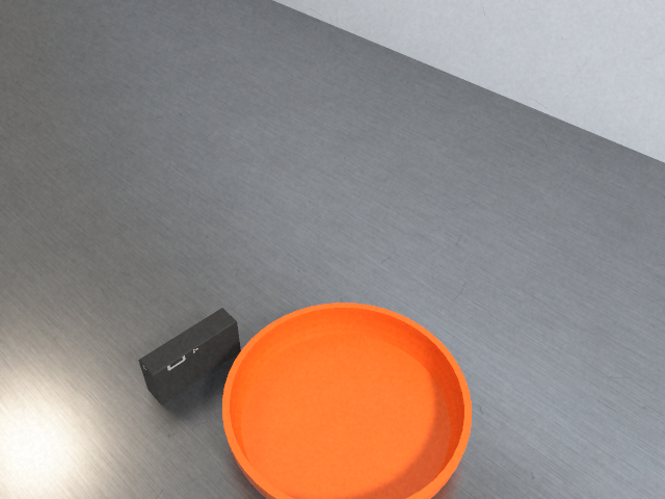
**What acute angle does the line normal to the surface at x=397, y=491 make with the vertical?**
about 0 degrees

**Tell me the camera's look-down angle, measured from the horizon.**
about 43 degrees

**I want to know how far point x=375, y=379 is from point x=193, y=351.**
about 11 centimetres

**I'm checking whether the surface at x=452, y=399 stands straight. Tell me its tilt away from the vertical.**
about 17 degrees

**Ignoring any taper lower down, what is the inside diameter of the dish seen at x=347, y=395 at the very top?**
about 13 centimetres

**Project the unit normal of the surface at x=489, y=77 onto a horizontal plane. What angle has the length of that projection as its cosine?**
about 0 degrees

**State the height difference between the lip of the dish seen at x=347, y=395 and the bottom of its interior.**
about 2 centimetres

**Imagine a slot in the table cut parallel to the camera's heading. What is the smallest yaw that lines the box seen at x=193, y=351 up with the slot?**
about 46 degrees

